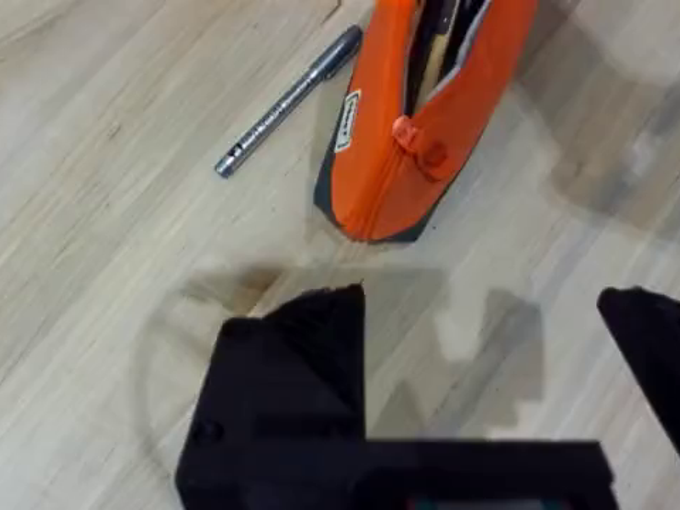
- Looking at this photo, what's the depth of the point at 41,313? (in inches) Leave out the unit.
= 13.3
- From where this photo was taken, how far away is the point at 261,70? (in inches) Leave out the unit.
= 14.4
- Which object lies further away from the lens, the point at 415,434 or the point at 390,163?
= point at 415,434
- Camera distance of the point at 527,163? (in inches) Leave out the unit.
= 14.4
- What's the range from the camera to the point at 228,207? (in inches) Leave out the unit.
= 13.9
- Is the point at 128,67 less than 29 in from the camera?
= yes
